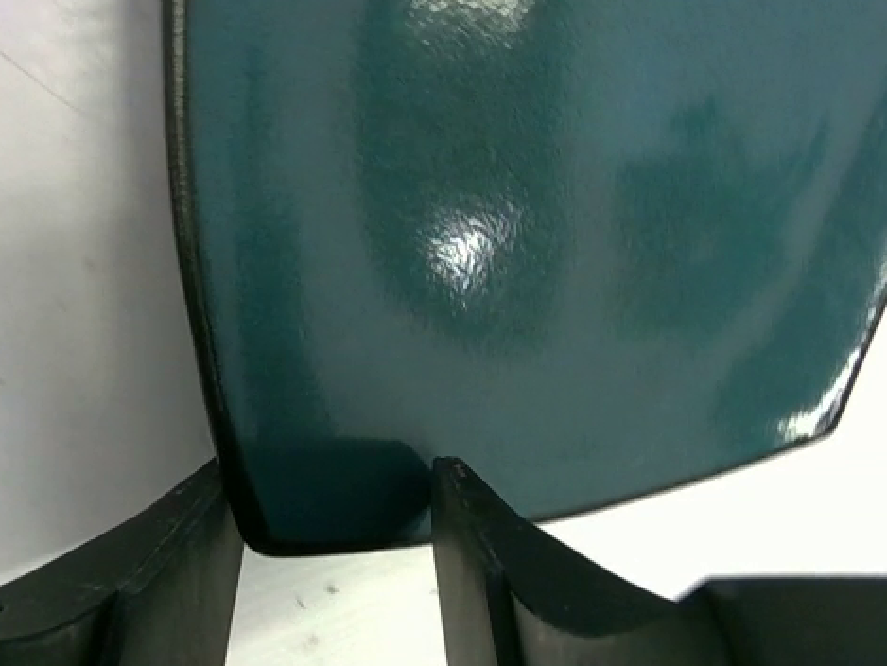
**Question:** distance from fingertips to the dark teal plate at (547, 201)?
**Answer:** Around 67 mm, I'd say.

